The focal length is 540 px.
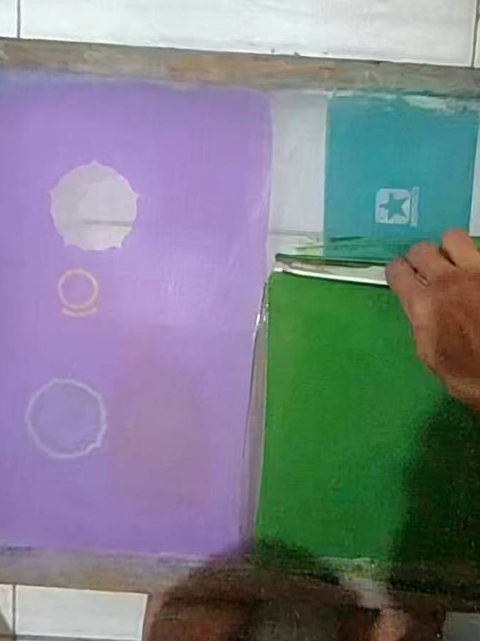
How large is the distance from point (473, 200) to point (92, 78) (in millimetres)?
327

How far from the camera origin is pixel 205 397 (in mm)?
464

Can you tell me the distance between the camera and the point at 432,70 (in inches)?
16.62

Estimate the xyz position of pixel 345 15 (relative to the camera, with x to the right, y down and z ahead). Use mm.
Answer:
(93, -262, 458)

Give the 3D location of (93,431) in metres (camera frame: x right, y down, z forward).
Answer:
(-0.121, 0.093, 0.472)

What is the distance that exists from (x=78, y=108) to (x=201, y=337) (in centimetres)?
21.1

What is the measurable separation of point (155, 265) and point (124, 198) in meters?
0.060

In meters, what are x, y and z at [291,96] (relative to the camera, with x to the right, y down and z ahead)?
(0.044, -0.183, 0.439)

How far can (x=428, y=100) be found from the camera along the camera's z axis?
0.424 metres

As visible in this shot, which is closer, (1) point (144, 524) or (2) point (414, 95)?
(2) point (414, 95)

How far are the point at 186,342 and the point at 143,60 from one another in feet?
0.765

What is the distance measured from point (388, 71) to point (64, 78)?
0.262m

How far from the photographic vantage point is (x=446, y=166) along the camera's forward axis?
0.427 metres

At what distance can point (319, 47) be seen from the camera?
1.513 feet

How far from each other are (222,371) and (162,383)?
53 mm

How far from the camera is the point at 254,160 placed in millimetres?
449

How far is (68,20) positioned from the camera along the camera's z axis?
1.614 feet

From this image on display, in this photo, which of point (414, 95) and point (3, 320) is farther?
point (3, 320)

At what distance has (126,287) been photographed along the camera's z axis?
0.468 meters

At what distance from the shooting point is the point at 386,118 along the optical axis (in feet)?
1.405

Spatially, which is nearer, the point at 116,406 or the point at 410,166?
the point at 410,166
